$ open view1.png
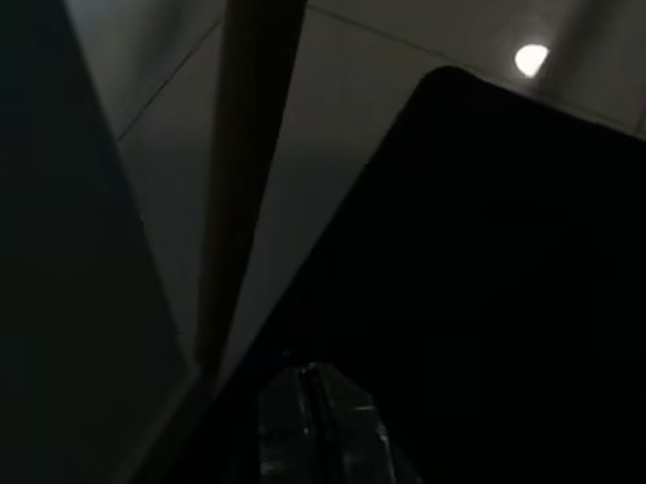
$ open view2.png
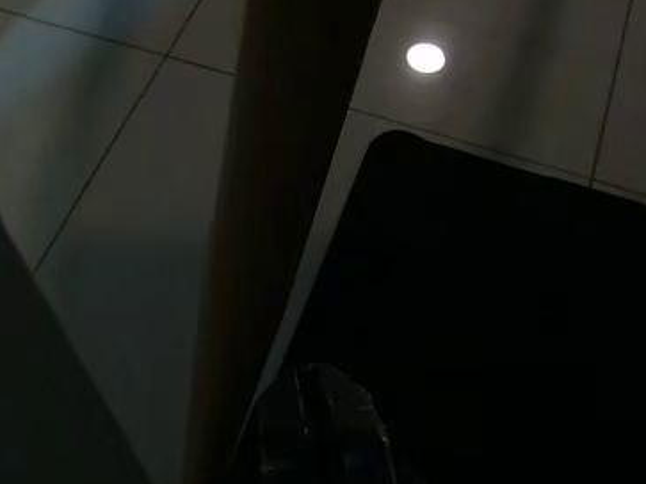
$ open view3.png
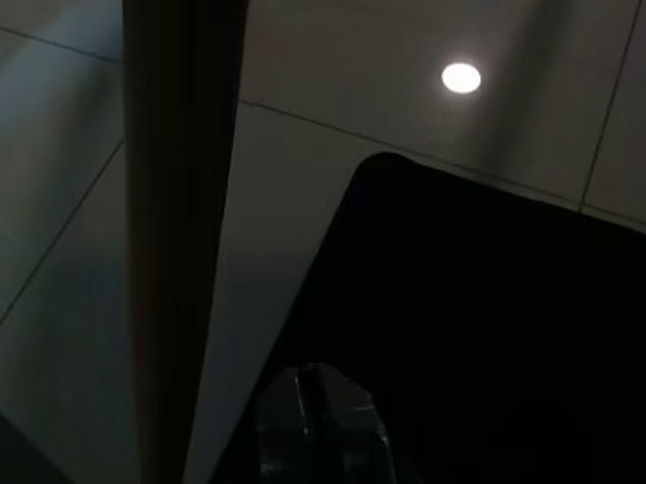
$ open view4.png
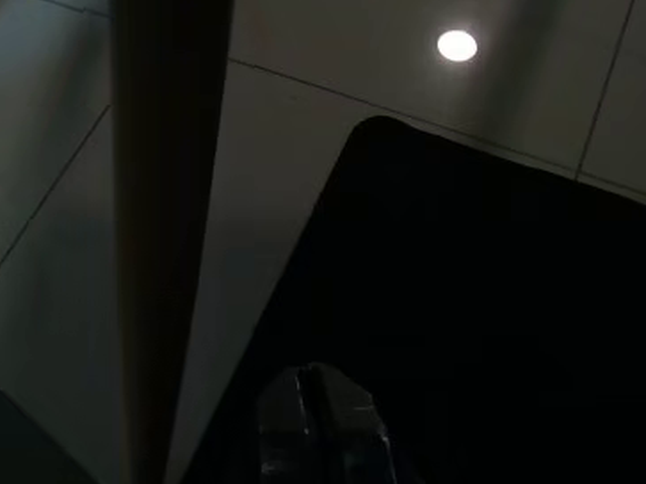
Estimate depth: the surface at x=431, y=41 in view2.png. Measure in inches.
Its depth is about 42.2 inches.
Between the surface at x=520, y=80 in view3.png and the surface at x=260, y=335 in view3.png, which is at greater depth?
The surface at x=520, y=80 in view3.png lies farther out.
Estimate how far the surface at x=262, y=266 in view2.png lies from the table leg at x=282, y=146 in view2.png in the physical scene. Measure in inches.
About 3.3 inches apart.
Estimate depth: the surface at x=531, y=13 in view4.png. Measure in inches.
Close to 41.9 inches.
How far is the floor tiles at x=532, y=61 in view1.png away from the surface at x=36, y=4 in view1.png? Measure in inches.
About 33.7 inches apart.
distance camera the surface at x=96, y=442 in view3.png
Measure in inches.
Close to 30.5 inches.
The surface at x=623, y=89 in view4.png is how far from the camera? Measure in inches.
Maybe 39.2 inches.
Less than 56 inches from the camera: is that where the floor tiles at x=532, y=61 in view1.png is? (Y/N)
Y.
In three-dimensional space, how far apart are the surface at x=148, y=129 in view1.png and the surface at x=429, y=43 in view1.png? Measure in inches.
16.3 inches or so.
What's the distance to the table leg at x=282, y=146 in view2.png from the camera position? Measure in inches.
Roughly 10.3 inches from the viewpoint.
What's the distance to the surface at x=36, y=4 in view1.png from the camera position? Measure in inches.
Its depth is about 12.4 inches.
